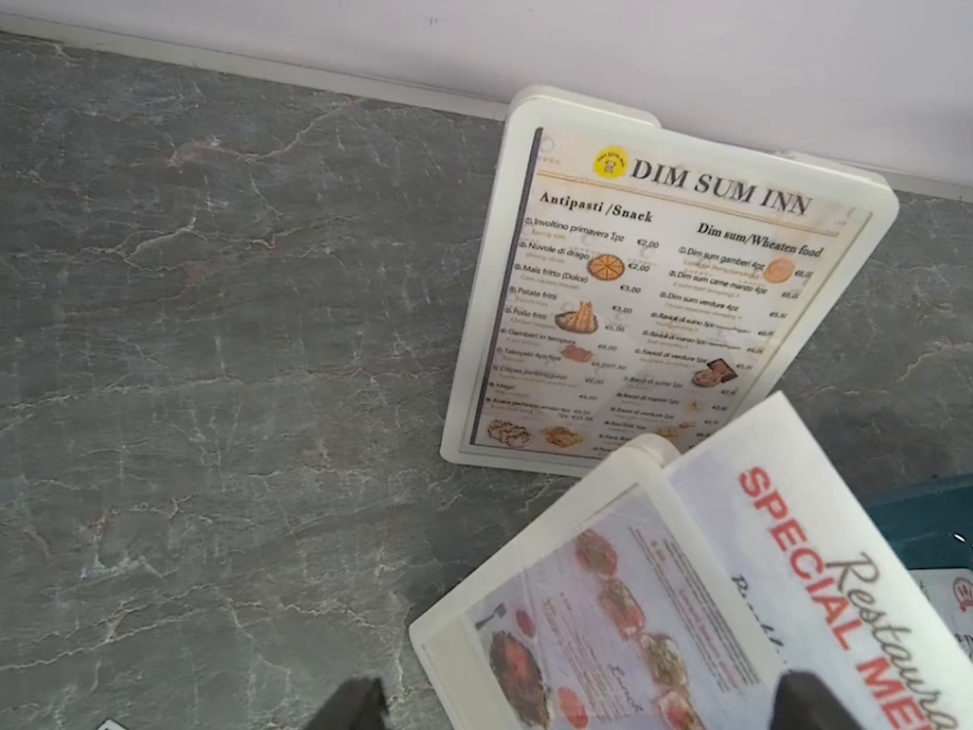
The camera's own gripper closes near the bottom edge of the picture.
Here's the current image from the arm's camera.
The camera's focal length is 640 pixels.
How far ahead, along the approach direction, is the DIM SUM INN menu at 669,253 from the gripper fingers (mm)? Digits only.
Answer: 207
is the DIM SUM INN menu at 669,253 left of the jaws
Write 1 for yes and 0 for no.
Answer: 0
